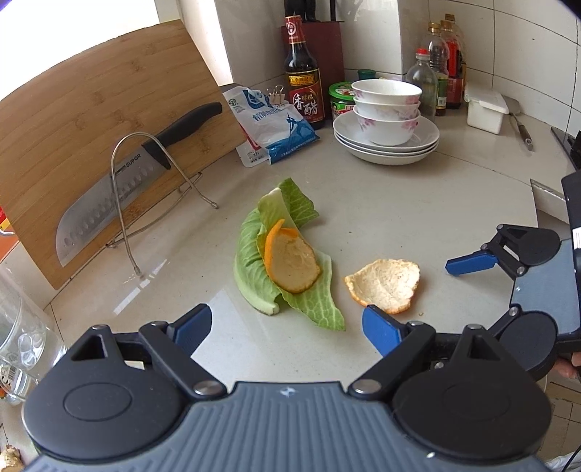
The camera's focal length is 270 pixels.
**Question:** Between the spot at pixel [433, 124] and the spot at pixel [100, 204], which is further from where the shot was taken?
**Answer:** spot at pixel [433, 124]

**Question:** Taking depth into account, what's the distance between the spot at pixel [442, 287] and the green cabbage leaf near [254, 268]? In cm, please. It may not be in the frame, in which case answer 'absent'.
**Answer:** 18.7

**Question:** Where in the image can you see a knife? It may not be in the frame, in which case answer 'absent'.
**Answer:** [138, 170]

**Question:** Where in the image can you see the salt bag? It may not be in the frame, in which case answer 'absent'.
**Answer:** [272, 127]

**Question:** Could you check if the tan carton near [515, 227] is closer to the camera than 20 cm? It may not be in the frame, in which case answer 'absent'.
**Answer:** absent

**Question:** How far back from the lens is the spot at pixel [456, 91]? In cm, please.
**Answer:** 53.1

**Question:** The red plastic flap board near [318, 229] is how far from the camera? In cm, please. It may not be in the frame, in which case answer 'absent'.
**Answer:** absent

